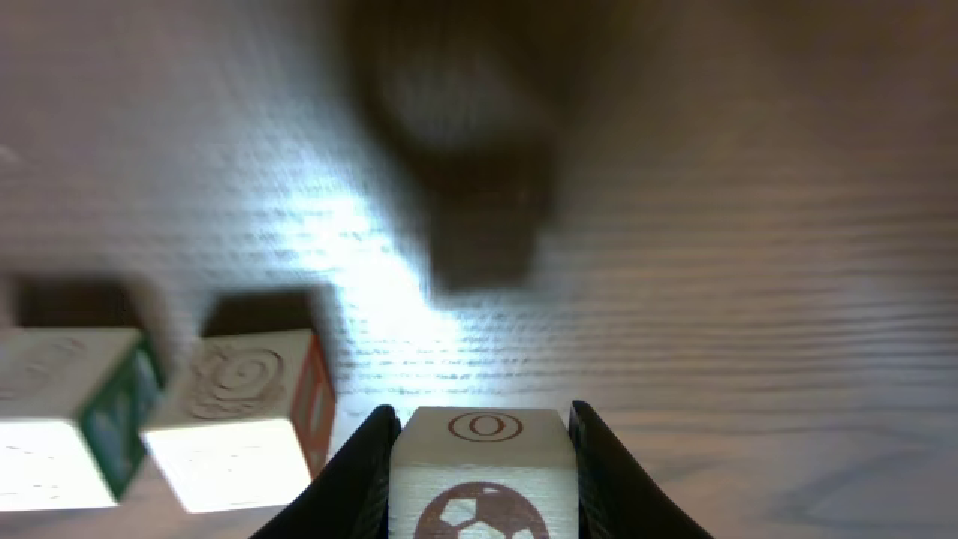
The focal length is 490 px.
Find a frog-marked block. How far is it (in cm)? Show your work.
Pixel: (81, 381)
Opposite edges: (80, 330), (80, 506)
Apparent size = 506 - 330 = 176 px
Physical size ≈ 4.0 cm
Distance = focal length × physical size / apparent size = 490 × 4.0 / 176 = 11.1 cm
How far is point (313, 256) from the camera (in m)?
0.113
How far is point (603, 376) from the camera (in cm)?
14.1
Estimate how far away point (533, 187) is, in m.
0.109
